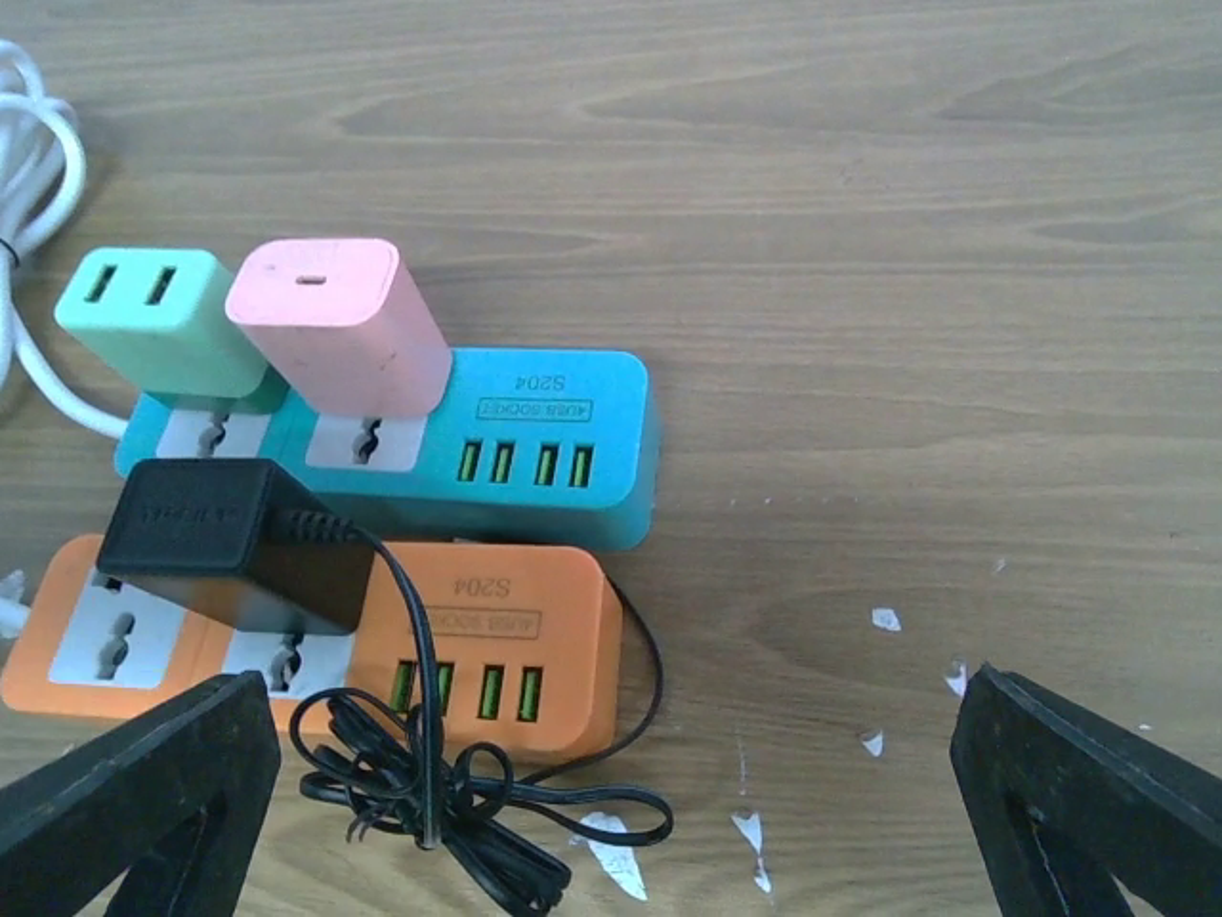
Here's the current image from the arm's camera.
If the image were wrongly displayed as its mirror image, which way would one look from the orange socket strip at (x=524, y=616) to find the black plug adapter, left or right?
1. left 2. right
2
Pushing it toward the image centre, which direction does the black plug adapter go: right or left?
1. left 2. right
2
